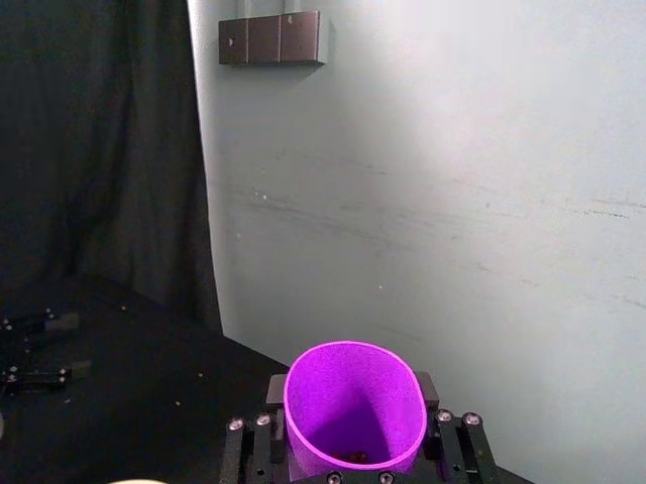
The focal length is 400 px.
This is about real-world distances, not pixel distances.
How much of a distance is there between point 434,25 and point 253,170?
0.492m

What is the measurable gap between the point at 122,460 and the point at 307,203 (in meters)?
0.584

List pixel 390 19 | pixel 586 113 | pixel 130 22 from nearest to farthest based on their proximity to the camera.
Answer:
pixel 586 113 < pixel 390 19 < pixel 130 22

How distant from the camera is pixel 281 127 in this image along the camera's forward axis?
2.888 ft

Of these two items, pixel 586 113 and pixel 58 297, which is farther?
pixel 58 297

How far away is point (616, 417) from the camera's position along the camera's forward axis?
645 mm

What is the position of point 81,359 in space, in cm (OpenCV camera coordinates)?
(-36.3, 17.7, 59.4)

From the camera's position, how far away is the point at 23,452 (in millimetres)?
446

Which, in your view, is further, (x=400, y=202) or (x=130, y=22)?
(x=130, y=22)

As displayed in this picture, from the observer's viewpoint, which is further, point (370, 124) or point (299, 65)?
point (299, 65)

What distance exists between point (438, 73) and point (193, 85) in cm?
52.7

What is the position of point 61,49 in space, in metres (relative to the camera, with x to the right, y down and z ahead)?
(-0.506, -0.374, 0.763)

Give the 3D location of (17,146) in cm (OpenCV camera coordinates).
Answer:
(-58.4, -18.4, 75.5)

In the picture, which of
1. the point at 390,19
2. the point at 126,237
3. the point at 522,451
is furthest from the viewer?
the point at 126,237

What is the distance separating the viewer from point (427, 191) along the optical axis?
0.732 m

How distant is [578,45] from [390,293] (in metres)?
0.518

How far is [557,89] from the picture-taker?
0.588 m

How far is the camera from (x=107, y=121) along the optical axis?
0.849m

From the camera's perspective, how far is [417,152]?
72.7cm

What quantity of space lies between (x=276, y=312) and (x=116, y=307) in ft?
1.260

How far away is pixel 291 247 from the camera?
935mm

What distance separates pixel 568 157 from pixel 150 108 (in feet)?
2.732

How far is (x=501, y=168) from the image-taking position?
655 millimetres
